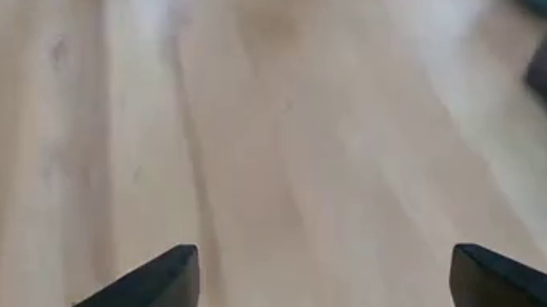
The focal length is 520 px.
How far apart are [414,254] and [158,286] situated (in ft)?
0.69

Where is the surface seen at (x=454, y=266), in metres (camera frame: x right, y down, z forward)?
(0.037, 0.023, 0.104)

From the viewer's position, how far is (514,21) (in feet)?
1.72

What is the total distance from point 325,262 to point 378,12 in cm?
28.4

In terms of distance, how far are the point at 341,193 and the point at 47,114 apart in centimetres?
16.3

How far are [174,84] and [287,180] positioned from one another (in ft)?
0.31

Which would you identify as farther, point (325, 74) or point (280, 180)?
point (325, 74)

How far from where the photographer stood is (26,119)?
269mm

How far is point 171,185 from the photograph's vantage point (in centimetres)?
26.1

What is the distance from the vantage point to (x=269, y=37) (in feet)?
1.27

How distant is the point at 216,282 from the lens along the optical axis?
22.7cm

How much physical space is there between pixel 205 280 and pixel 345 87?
18.9 cm

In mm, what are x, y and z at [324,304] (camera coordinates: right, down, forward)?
(23, 68, 232)

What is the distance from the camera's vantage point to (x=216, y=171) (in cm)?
27.6

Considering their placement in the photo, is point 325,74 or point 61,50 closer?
point 61,50

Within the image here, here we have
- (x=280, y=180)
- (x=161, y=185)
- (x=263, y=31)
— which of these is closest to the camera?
(x=161, y=185)

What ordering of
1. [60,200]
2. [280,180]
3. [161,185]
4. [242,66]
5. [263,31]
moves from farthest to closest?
[263,31], [242,66], [280,180], [161,185], [60,200]

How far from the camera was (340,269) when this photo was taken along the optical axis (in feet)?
0.82

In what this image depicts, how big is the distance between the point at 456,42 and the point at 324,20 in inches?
4.86

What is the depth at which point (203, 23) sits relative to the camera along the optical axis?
0.38 m

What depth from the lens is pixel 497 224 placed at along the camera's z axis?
30.1 centimetres

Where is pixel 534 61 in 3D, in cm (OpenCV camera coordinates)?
(21.4, -7.5, 42.7)
